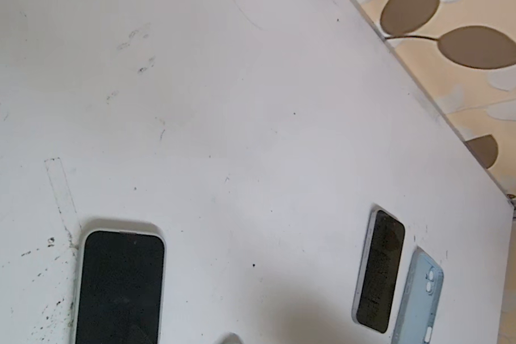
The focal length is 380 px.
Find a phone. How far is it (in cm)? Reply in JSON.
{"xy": [119, 294], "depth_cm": 31.1}
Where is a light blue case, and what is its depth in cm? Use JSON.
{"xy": [418, 305], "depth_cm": 56.3}
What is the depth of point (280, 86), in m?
0.439
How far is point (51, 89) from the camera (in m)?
0.301
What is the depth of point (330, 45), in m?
0.491
